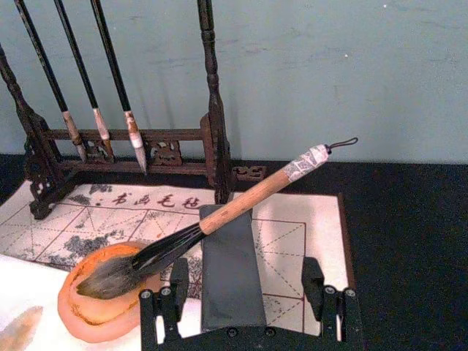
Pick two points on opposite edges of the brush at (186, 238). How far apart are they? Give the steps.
Physical span ≈ 23.1 cm
Opposite edges: (83, 295), (326, 161)
Span in the image = sqrt((326 - 83)^2 + (295 - 161)^2) = 277 px
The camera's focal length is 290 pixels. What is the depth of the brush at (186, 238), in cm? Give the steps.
Depth = focal length * physical span / span in the image = 290 * 23.1 / 277 = 24.2 cm
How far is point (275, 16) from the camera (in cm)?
35.8
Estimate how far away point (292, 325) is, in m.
0.24
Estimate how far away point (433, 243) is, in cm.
29.9
